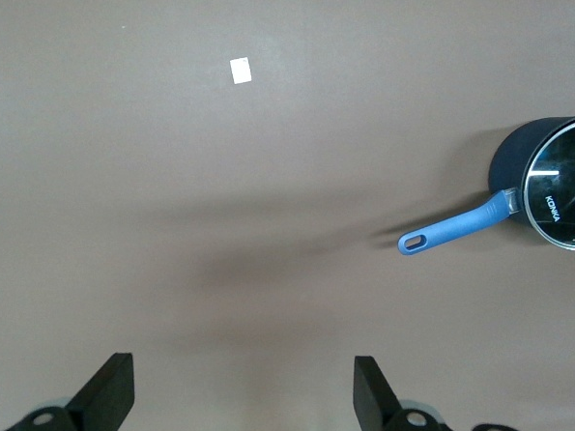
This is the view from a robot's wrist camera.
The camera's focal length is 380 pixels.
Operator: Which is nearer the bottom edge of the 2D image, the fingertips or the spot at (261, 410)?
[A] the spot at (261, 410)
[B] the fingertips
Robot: A
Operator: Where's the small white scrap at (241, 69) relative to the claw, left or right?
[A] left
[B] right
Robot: A
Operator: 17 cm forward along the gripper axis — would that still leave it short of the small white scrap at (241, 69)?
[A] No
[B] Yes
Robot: B
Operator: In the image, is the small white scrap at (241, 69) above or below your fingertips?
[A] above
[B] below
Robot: A
